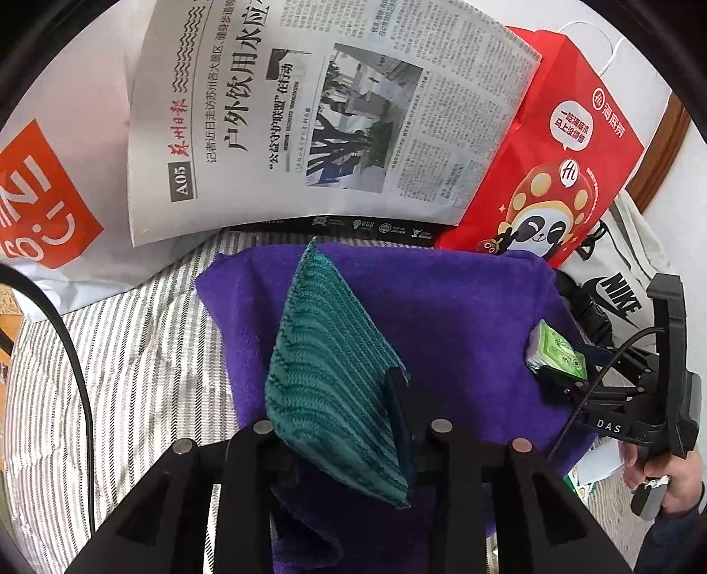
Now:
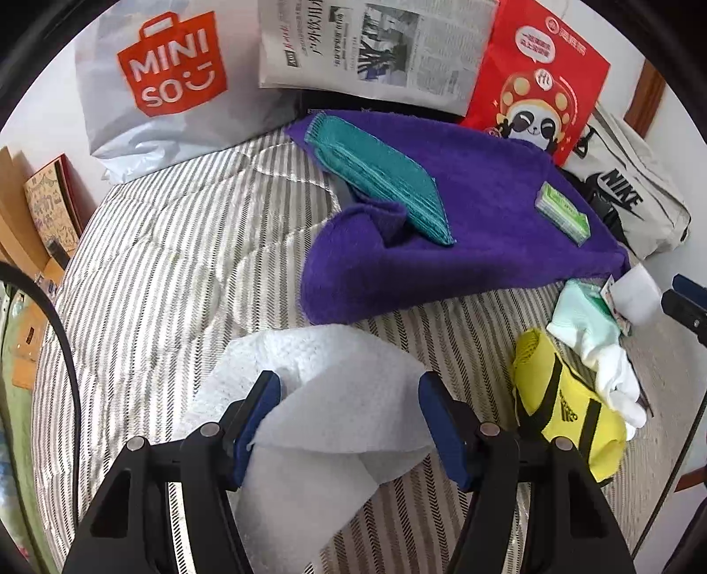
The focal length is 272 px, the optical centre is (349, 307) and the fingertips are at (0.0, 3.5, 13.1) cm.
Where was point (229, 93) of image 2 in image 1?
[104, 235]
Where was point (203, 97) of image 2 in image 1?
[71, 250]
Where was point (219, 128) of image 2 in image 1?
[108, 275]
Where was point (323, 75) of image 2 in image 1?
[244, 196]
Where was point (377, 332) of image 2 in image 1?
out of view
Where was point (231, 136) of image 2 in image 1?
[130, 279]
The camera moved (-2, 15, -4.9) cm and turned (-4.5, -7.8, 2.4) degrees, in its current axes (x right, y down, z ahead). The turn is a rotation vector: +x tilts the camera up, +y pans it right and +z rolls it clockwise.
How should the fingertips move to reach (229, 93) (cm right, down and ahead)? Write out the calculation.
In image 1: (104, 235)
Lens distortion: too large to triangulate
Depth ≈ 17.1 cm
Right of the camera ≈ -10.9 cm
Down from the camera ≈ -19.4 cm
Offset = (right, down, depth) − fingertips = (-10.9, -19.4, 17.1) − (0.0, 3.5, 13.1) = (-10.9, -22.9, 4.0) cm
Between the fingers? no
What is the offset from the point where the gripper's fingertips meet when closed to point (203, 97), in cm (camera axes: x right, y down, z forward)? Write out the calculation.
In image 1: (71, 250)
Lens distortion: too large to triangulate
Depth ≈ 15.6 cm
Right of the camera ≈ -12.7 cm
Down from the camera ≈ -18.2 cm
Offset = (right, down, depth) − fingertips = (-12.7, -18.2, 15.6) − (0.0, 3.5, 13.1) = (-12.7, -21.7, 2.5) cm
Between the fingers? no
